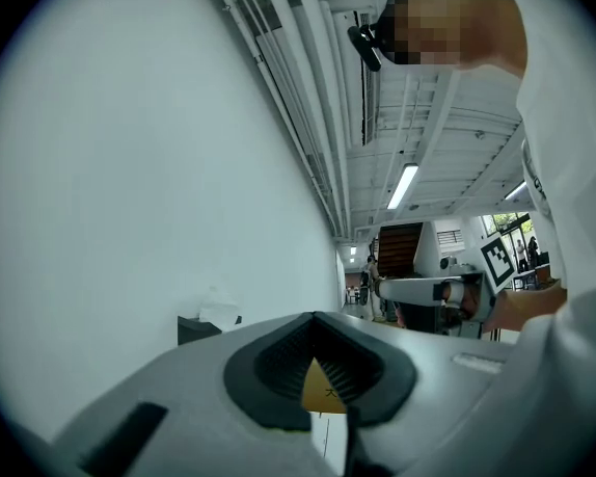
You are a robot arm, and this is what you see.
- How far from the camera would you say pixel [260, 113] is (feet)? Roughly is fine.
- About 3ft.
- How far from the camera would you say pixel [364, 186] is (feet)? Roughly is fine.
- About 9ft.
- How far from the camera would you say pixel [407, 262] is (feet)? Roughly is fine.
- About 14ft.
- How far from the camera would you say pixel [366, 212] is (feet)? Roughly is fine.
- About 11ft.
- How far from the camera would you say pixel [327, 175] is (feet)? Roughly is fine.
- About 7ft.
